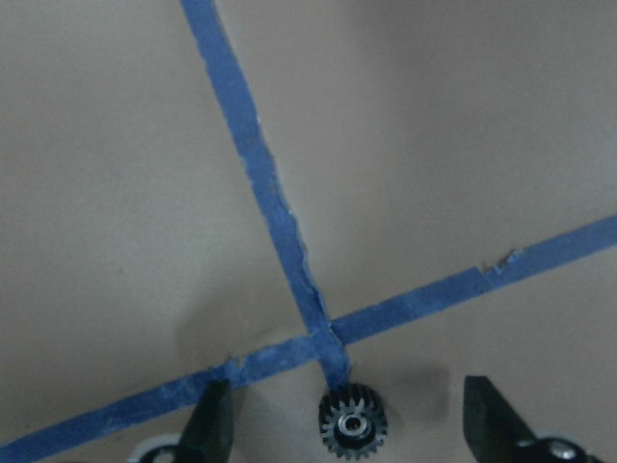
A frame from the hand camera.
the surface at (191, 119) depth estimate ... 0.137m
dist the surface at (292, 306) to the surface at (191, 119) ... 0.067m
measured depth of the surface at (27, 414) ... 0.149m
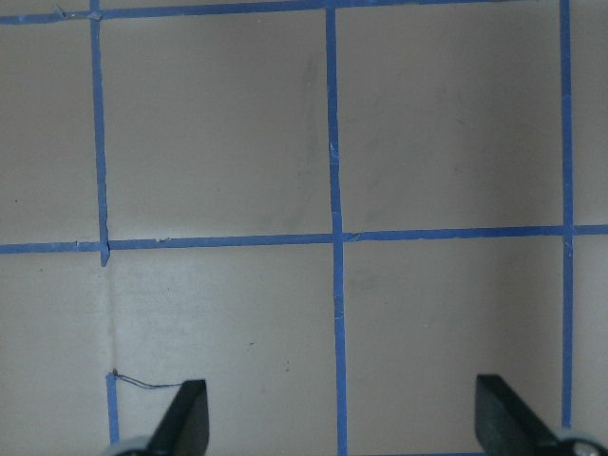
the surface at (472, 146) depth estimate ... 0.453m
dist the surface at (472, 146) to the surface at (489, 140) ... 0.019m
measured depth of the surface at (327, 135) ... 0.456m
